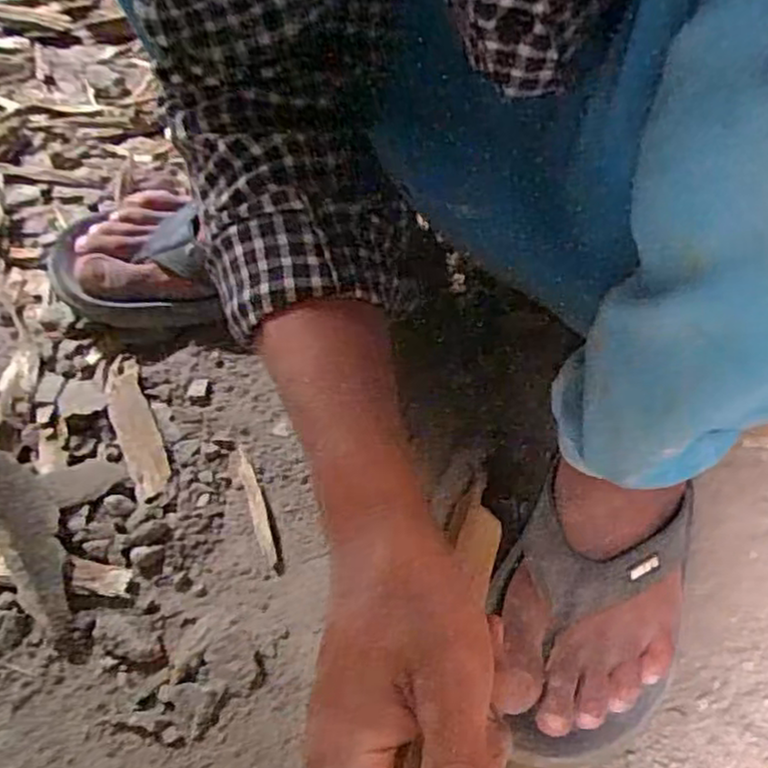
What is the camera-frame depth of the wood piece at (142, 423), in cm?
48.8
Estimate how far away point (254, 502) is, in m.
0.47
